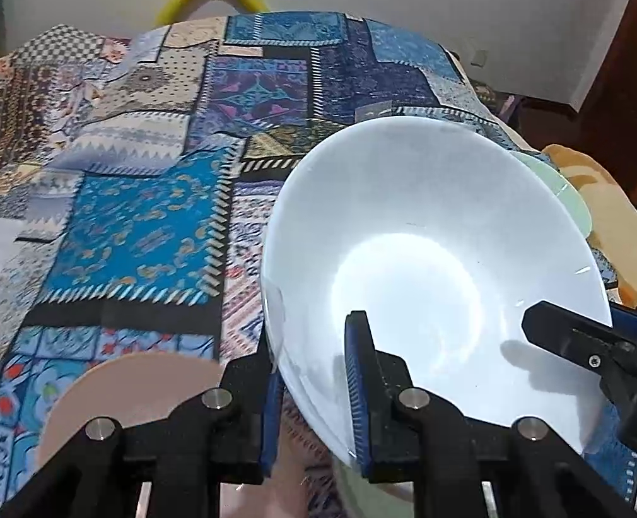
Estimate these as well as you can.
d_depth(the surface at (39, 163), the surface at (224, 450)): 0.508m.
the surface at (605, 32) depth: 1.500m.
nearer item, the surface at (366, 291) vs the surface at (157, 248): The surface at (366, 291).
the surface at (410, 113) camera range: 0.576m.
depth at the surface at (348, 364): 0.103m.
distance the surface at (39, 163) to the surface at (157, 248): 0.487m.
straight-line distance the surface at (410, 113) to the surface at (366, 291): 0.505m.
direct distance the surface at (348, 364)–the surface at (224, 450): 0.044m.
